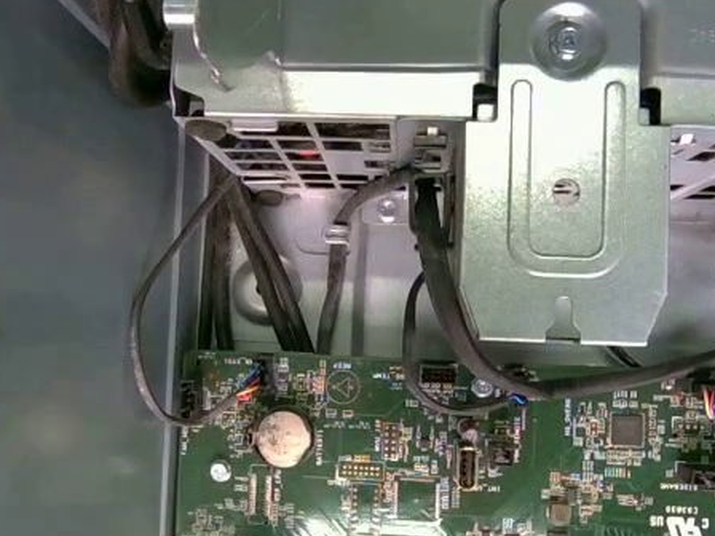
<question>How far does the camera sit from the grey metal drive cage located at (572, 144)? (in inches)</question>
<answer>5.9</answer>
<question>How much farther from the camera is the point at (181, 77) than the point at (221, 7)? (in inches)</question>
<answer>2.0</answer>
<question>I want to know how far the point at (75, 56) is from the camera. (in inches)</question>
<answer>6.3</answer>
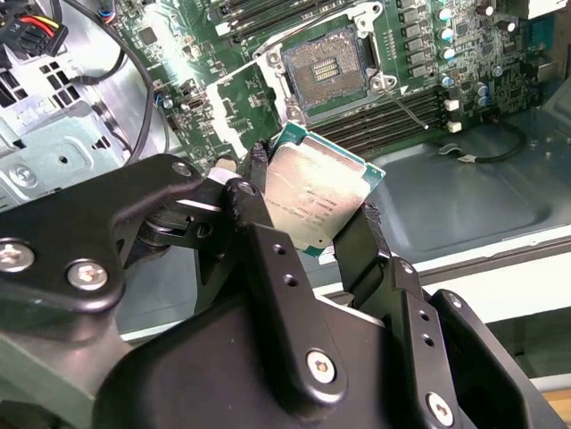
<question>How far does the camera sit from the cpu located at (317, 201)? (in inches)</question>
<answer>6.0</answer>
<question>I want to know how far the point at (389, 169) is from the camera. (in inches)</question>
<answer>12.3</answer>
